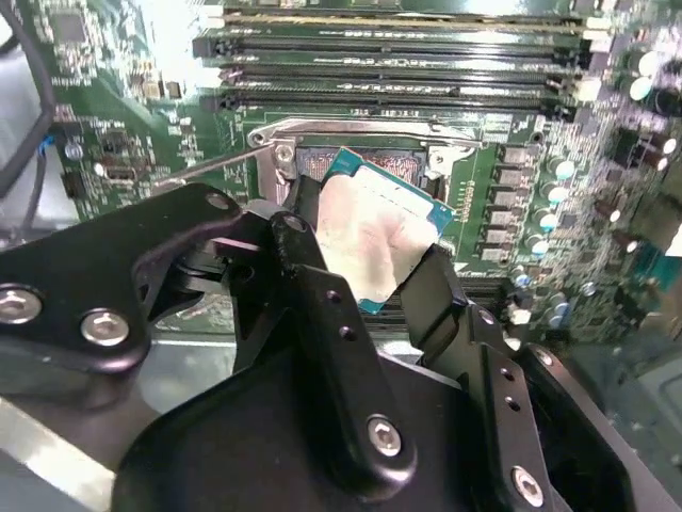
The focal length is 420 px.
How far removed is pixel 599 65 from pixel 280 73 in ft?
0.41

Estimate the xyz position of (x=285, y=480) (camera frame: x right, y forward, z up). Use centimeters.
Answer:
(-0.8, 5.8, -3.1)

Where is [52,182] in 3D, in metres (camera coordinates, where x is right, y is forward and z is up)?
(-0.151, 0.220, 0.037)

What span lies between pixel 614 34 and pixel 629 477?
0.17 m

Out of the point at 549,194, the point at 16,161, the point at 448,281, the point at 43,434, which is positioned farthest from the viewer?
the point at 549,194

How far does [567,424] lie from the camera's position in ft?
0.32

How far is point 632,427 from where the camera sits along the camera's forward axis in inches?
7.94

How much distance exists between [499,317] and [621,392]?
2.69 inches

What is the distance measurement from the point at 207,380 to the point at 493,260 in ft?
0.55

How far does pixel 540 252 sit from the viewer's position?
8.36 inches

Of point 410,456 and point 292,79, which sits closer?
point 410,456

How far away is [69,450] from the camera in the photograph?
0.05 meters

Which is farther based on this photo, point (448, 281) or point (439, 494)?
point (448, 281)

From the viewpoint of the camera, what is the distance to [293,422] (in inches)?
2.62

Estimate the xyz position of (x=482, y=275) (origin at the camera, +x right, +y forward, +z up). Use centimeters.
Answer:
(7.8, 23.0, -1.2)

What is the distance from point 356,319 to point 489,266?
16.1cm

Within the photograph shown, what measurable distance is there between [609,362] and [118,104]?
0.29 meters

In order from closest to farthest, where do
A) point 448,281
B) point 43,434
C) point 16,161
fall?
point 43,434
point 448,281
point 16,161

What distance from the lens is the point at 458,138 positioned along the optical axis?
0.19m

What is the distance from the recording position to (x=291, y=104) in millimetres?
183

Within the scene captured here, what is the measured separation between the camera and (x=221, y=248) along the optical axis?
0.336 ft

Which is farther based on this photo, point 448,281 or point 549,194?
point 549,194

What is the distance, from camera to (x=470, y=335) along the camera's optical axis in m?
0.11
